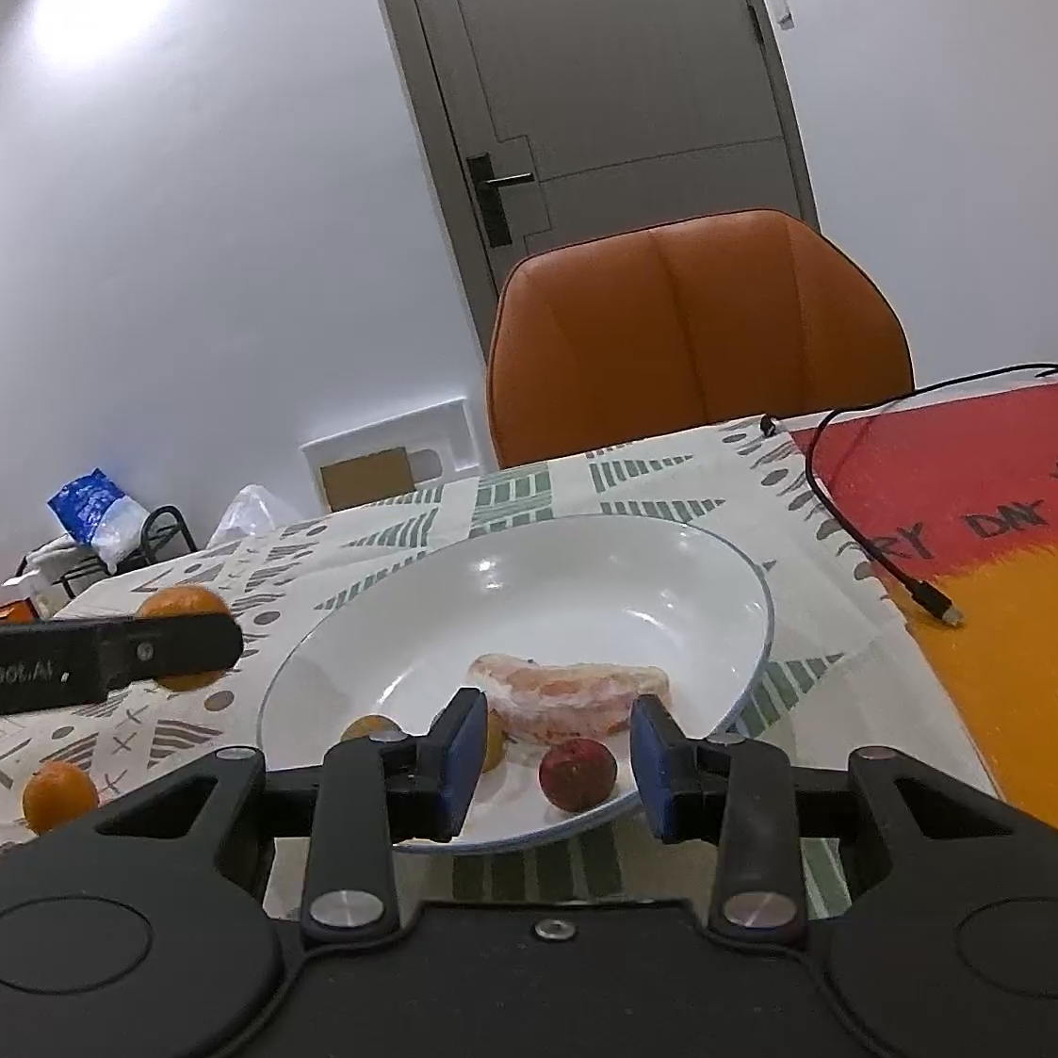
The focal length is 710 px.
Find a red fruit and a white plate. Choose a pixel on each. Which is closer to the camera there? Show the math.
Red fruit: at (579, 773), depth ≈ 21.7 cm
White plate: at (616, 590), depth ≈ 32.0 cm
Comparison: 21.7 < 32.0
Answer: red fruit
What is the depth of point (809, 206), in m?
1.52
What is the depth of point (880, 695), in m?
0.23
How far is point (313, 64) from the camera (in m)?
1.37
